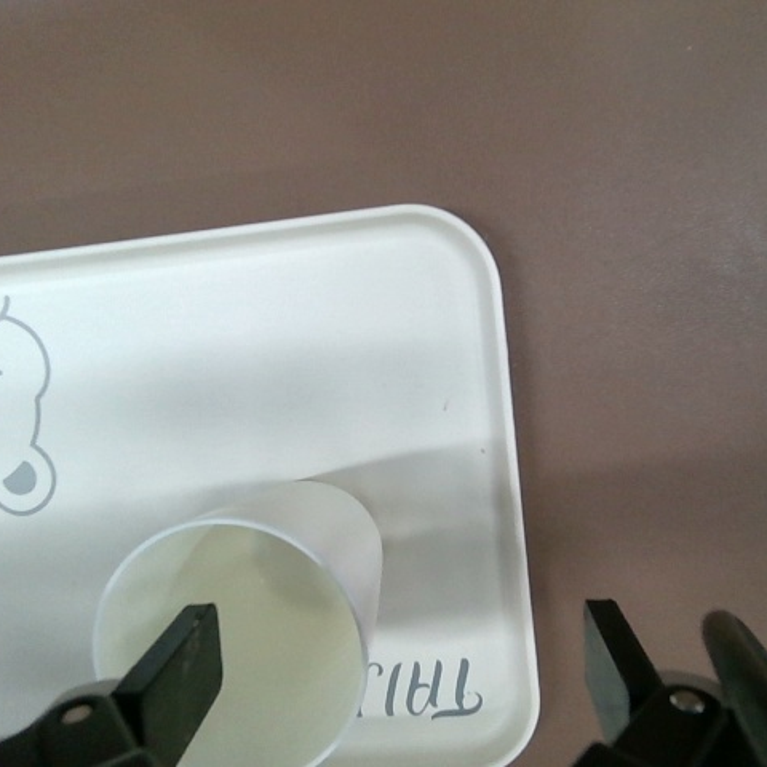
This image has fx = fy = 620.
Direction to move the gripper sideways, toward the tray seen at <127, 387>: left.
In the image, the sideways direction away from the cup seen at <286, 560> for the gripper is right.
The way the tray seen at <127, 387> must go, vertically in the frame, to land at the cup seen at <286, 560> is down.
